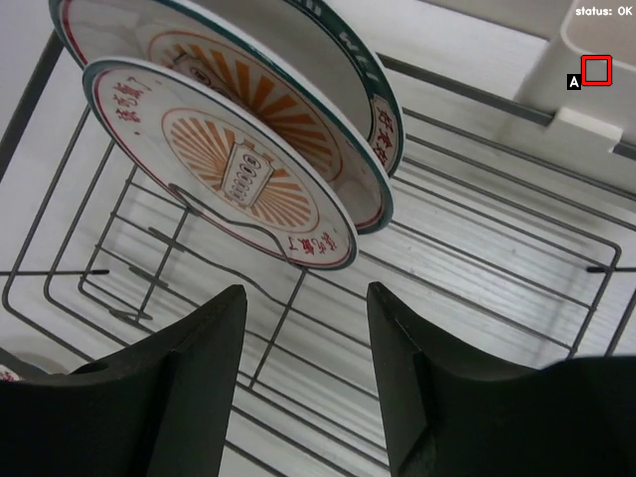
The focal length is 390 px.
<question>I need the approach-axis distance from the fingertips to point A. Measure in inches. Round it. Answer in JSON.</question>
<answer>{"value_in": 3}</answer>
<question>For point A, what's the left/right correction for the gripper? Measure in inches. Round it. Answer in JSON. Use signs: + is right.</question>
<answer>{"right_in": 5}</answer>
